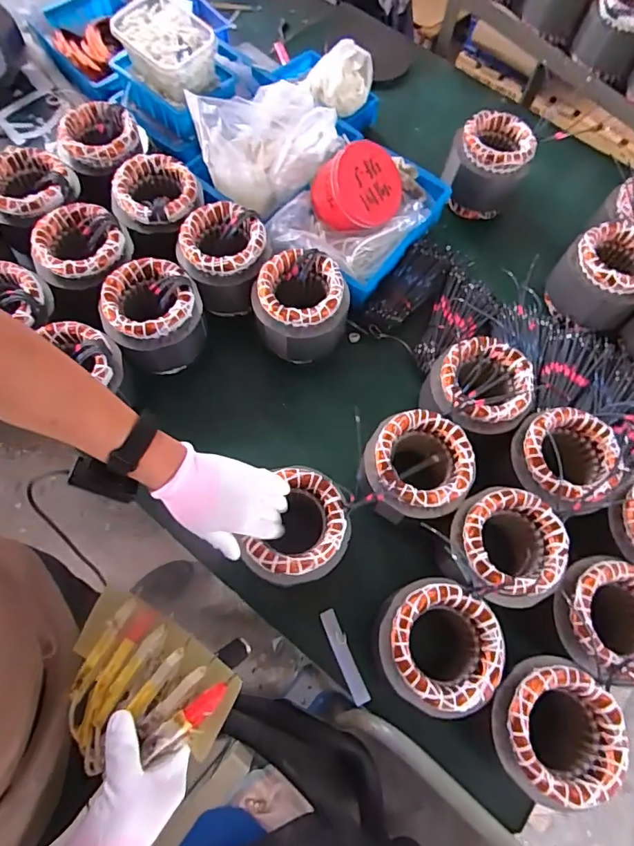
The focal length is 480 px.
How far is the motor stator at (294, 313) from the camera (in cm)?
78.2
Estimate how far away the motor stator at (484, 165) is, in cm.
91.9
